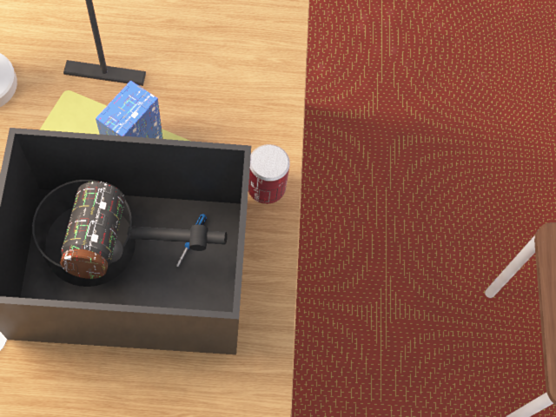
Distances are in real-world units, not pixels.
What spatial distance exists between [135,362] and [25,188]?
36.2 cm

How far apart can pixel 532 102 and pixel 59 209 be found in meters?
1.704

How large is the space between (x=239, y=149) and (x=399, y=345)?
1.136 m

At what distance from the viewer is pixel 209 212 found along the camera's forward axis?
5.298ft

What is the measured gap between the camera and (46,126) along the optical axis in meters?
1.670

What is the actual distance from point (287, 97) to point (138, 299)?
50.9cm

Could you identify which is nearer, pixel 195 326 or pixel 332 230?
pixel 195 326

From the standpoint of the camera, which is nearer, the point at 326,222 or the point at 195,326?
the point at 195,326

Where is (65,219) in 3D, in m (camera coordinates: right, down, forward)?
(-0.392, 0.020, 1.587)

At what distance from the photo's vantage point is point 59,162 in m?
1.502

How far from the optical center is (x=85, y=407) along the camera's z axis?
1.460m

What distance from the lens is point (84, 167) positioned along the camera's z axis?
1.516 meters

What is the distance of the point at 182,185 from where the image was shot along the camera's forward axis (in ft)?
5.133

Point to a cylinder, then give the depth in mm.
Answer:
(198,237), 1453 mm

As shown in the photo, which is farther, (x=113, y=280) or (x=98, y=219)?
(x=113, y=280)

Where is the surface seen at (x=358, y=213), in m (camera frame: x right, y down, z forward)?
(0.237, 0.014, 2.533)

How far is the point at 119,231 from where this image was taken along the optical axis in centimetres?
158.4

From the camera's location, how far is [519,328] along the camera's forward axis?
95.27 inches
